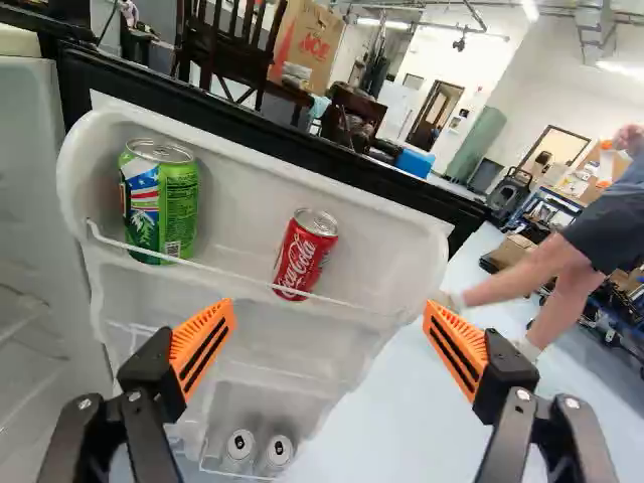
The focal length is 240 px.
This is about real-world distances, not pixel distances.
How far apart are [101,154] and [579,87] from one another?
6.913m

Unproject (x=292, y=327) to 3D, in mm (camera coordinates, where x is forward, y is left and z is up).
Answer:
(382, 63, -122)

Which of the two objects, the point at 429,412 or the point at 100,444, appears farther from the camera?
the point at 429,412

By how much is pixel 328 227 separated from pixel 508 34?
22.345 feet

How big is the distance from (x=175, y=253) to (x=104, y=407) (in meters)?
0.213

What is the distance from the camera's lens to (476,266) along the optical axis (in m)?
2.361

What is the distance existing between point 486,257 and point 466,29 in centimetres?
534.8

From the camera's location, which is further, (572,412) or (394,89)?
(394,89)

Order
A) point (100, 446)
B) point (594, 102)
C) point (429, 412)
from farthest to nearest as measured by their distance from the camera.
point (594, 102) > point (429, 412) > point (100, 446)

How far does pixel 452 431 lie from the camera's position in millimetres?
911

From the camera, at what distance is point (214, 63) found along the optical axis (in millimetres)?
1549

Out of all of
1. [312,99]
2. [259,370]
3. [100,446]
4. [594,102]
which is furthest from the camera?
[594,102]

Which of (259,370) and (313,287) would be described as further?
(259,370)

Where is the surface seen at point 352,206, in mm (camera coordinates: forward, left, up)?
(284, -24, 52)

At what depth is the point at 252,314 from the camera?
360 millimetres

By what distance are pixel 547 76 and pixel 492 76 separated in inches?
38.83

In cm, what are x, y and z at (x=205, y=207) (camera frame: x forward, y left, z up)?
(28.6, 15.0, 5.1)

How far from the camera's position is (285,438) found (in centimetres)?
52.7

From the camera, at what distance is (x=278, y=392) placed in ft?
1.517

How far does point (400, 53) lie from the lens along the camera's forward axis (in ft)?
19.280

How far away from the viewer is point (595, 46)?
3.862 m

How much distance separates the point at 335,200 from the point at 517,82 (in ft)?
22.287

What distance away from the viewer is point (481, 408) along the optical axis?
0.093 meters
